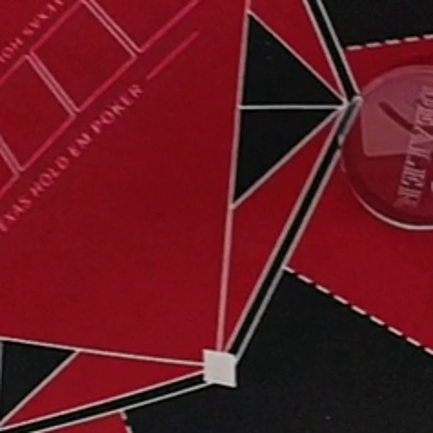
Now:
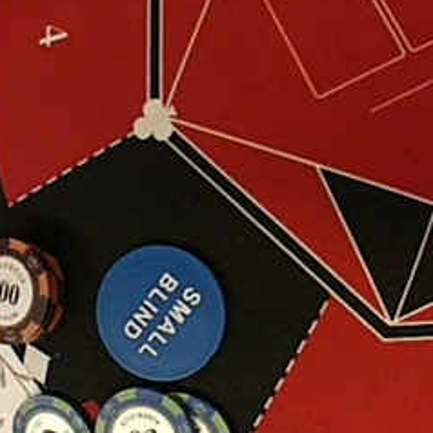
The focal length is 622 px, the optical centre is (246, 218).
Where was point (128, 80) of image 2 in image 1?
out of view
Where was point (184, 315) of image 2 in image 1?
out of view
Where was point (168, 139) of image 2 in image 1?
out of view
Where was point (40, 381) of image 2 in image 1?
out of view
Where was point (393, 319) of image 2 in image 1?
out of view
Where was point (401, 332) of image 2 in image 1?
out of view
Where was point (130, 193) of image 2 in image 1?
out of view
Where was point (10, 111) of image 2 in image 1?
out of view
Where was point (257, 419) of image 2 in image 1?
out of view
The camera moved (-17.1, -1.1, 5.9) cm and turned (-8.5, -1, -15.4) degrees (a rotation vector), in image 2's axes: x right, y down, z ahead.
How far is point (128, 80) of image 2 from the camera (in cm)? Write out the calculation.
In image 1: out of view, so can't triangulate
Depth ≈ 23.0 cm
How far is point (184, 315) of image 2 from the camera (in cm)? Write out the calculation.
In image 1: out of view, so can't triangulate
Depth ≈ 21.3 cm
